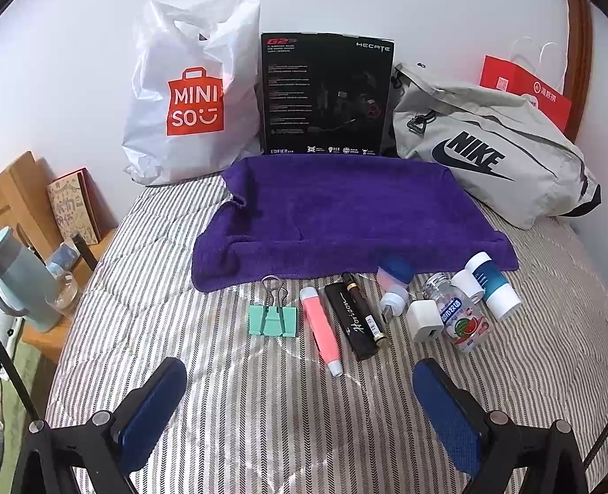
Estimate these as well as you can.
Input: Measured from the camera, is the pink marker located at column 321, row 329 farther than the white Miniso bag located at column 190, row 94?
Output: No
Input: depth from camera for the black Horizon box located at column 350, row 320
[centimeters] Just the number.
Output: 22.7
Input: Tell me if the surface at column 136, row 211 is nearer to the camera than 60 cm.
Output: Yes
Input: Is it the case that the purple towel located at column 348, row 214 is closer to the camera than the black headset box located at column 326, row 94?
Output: Yes
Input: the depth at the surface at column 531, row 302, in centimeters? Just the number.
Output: 25.1
